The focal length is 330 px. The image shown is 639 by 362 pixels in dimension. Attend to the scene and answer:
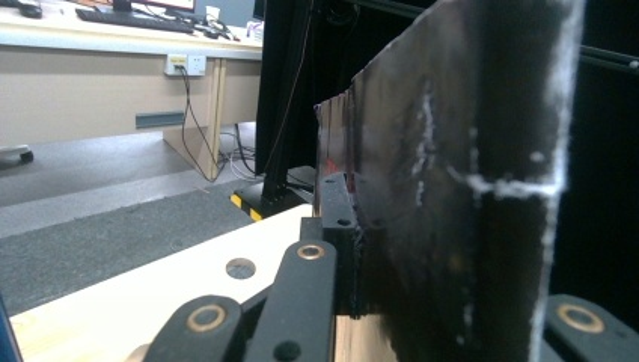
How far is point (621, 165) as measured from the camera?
0.87 metres

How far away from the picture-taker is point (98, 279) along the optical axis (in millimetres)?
1147

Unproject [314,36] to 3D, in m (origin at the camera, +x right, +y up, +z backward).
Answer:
(-0.027, 0.630, -1.428)

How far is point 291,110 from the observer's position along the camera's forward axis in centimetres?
154.2

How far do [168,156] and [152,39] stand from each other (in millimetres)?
832

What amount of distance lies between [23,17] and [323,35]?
1073mm

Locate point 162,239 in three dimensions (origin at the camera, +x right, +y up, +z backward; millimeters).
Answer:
(-678, -249, -1393)

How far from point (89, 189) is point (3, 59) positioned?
0.68 meters

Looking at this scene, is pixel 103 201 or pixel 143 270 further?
pixel 103 201

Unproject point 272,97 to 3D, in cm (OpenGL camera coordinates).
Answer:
(-22.6, 38.9, -152.4)

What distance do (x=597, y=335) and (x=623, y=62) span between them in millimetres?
1069

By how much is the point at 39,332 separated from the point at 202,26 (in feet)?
5.27

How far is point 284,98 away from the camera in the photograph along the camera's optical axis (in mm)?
1525

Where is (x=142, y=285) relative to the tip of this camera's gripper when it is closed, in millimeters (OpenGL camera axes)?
(-266, -144, -355)

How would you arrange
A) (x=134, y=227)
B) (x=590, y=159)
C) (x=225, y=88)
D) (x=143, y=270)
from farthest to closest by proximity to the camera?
1. (x=225, y=88)
2. (x=134, y=227)
3. (x=590, y=159)
4. (x=143, y=270)

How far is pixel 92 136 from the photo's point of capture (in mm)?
1313

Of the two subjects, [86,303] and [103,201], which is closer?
[86,303]

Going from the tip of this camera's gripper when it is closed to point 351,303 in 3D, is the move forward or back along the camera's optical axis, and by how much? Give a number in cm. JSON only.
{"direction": "back", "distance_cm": 2.2}

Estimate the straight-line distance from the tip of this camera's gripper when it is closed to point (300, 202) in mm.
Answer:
1700

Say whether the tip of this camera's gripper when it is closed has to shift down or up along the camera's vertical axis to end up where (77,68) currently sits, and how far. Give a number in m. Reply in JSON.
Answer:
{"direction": "up", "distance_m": 0.412}

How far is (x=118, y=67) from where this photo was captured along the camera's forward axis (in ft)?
4.11

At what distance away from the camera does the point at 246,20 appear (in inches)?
82.73

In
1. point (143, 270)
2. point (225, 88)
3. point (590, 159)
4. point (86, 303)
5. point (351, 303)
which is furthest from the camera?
point (225, 88)

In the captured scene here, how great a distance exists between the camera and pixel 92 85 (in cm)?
122.3

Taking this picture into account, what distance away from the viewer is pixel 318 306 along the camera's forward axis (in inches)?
2.30

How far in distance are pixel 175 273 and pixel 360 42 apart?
126.7 centimetres

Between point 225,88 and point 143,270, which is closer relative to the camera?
point 143,270
